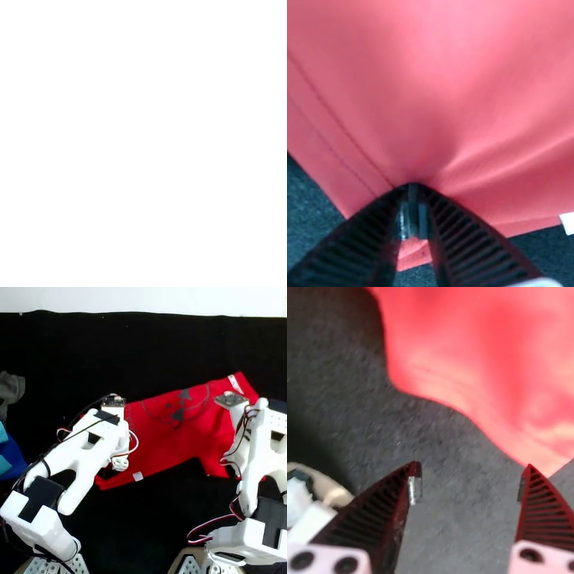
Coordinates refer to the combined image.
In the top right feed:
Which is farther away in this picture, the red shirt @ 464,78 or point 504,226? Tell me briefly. Of the red shirt @ 464,78 and point 504,226, the one with the larger depth is point 504,226.
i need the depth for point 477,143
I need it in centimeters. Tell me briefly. Point 477,143 appears at a camera distance of 12.3 centimeters.
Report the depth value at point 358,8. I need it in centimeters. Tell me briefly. The distance between the lens and point 358,8 is 10.4 centimeters.
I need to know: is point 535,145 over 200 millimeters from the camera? No
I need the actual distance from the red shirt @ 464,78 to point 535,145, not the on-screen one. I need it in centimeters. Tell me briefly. A straight line from the red shirt @ 464,78 to point 535,145 would be 3.5 centimeters long.
